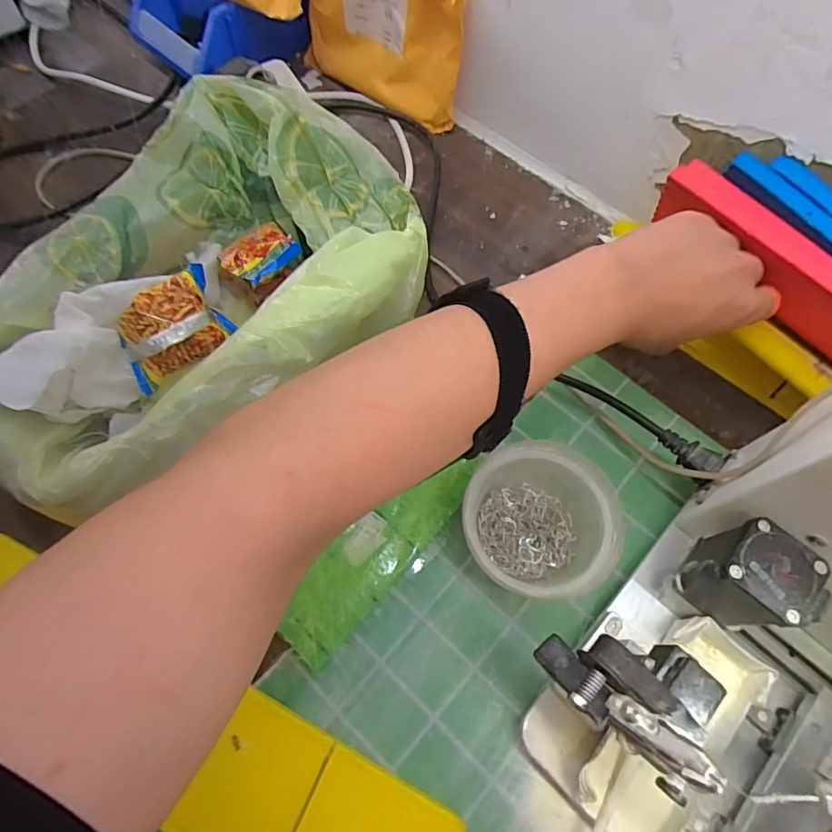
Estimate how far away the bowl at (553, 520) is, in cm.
34.9
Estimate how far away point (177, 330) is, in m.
0.308
